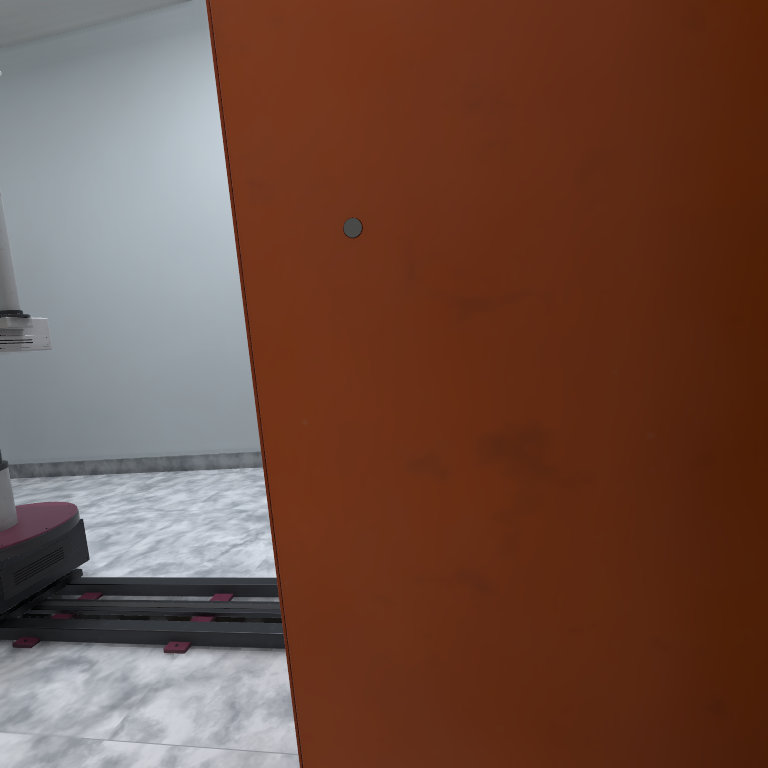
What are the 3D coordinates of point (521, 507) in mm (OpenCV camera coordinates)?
(65, 58, 218)

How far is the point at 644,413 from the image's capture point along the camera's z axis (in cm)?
20.4

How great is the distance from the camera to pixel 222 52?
0.219m

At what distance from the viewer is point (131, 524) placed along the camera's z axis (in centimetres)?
206.5

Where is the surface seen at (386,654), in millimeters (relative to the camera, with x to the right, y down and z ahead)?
(1, 140, 239)

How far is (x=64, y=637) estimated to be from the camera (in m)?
1.222

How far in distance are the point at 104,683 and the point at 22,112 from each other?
3.376m

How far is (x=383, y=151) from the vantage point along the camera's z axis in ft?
0.692

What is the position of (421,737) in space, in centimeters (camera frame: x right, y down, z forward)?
(2.0, 18.4, 24.1)

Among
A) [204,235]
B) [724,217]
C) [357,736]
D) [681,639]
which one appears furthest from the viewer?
[204,235]

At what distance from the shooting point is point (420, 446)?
224 millimetres

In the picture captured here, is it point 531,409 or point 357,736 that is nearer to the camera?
point 531,409

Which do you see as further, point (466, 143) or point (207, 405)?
point (207, 405)

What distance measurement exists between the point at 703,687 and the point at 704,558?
62 millimetres

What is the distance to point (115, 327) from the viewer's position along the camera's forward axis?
2.920 metres

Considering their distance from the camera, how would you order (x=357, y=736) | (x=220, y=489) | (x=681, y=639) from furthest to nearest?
(x=220, y=489) > (x=357, y=736) > (x=681, y=639)

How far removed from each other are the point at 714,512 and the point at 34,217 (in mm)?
3772

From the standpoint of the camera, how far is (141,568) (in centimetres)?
161.8

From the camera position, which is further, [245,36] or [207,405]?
[207,405]

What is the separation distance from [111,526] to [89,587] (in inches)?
26.55

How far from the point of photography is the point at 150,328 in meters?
2.878

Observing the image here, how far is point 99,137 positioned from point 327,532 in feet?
11.279

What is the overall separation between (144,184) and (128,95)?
512 millimetres
